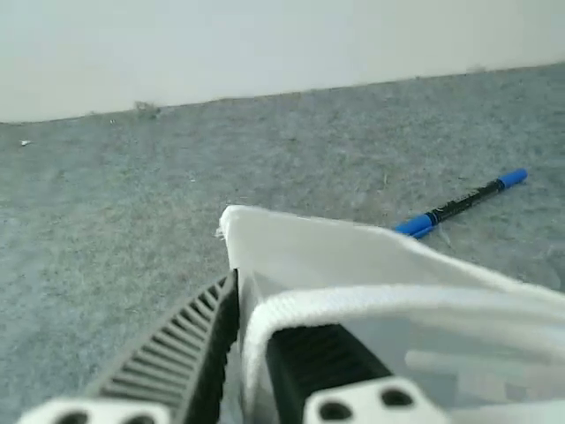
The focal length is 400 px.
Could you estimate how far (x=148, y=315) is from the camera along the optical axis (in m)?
0.273

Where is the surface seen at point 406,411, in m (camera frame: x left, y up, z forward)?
(-0.022, -0.034, 0.070)

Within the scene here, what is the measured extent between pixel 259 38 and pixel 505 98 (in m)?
0.266

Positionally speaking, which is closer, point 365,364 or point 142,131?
point 365,364

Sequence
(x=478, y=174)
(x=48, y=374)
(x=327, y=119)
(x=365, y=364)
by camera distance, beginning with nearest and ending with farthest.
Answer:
1. (x=365, y=364)
2. (x=48, y=374)
3. (x=478, y=174)
4. (x=327, y=119)

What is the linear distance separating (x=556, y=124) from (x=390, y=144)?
15.5cm

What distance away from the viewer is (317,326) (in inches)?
3.94

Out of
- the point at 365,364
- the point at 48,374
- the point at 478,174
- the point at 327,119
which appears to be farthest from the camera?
the point at 327,119

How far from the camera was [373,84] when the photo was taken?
45.1cm

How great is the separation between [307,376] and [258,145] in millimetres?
337

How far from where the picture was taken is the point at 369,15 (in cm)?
42.4

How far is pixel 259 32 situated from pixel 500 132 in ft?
0.865

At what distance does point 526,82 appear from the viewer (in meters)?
0.425

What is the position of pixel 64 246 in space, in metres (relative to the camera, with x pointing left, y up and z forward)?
(0.176, -0.025, 0.324)

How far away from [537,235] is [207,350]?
0.923ft

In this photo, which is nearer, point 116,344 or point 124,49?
point 116,344

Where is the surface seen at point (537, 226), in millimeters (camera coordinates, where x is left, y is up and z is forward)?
(-187, -9, 293)

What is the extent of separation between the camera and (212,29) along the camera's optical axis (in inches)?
16.96

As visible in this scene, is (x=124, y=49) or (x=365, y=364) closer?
(x=365, y=364)

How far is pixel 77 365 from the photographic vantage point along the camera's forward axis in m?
0.253

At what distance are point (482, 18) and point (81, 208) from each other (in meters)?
0.441

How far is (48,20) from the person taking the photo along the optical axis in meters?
0.431

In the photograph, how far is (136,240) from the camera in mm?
323
